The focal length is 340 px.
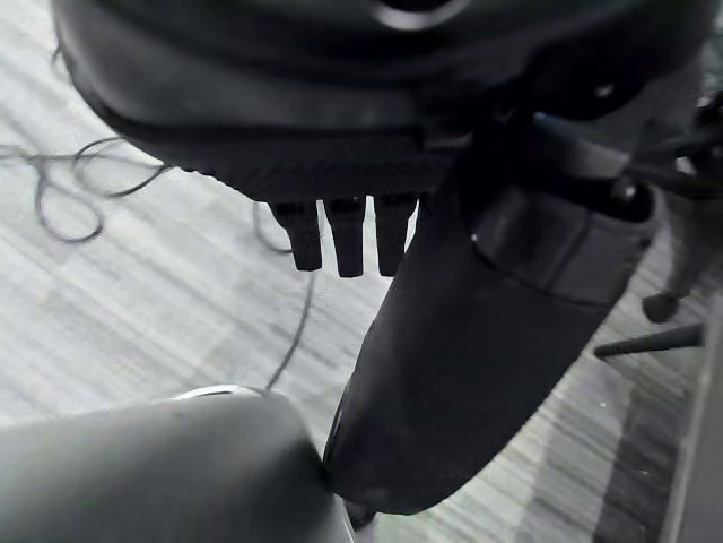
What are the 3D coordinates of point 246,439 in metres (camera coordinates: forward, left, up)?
(0.086, 0.033, -0.039)

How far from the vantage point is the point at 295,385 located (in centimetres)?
57.8

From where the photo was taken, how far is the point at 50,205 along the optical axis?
581 millimetres

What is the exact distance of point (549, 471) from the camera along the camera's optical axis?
0.635 metres

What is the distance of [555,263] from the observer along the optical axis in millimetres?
45

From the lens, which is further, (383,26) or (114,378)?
(114,378)

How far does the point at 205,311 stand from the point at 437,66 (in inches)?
24.37

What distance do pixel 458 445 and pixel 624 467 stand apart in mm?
825

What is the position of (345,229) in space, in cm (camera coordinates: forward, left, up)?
(13.2, 1.3, 2.1)

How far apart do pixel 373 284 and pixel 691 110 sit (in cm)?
60.9

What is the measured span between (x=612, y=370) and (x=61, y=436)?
2.849 ft

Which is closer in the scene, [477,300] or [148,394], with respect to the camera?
[477,300]

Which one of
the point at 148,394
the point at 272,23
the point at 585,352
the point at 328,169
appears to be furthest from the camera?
the point at 585,352

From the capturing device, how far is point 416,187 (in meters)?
0.067

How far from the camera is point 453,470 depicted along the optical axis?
0.250ft

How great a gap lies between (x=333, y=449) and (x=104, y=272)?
65.7cm

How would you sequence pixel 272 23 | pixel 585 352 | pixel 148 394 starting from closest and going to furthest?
pixel 272 23 → pixel 148 394 → pixel 585 352

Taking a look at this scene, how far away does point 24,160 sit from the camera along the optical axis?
1.932 feet

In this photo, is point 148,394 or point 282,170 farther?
point 148,394

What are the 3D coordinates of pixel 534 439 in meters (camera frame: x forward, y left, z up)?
(0.643, -0.296, -0.292)

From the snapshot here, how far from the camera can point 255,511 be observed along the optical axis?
6.7 centimetres

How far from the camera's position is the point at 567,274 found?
0.149 ft

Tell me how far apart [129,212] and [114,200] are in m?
0.034
